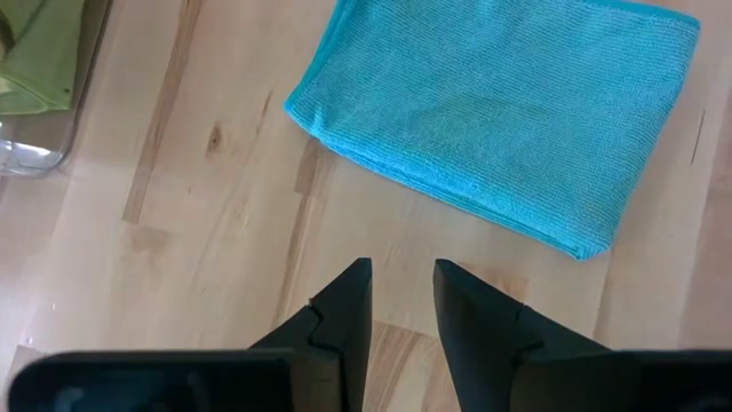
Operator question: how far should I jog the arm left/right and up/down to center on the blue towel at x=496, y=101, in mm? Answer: right 66, then up 41
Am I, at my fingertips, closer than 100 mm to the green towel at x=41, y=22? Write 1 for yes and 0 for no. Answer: 0
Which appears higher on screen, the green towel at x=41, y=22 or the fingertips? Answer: the green towel at x=41, y=22
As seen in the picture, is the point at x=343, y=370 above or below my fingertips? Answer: below
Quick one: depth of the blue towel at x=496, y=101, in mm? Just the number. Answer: 222
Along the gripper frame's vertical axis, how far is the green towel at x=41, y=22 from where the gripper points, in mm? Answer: up 85
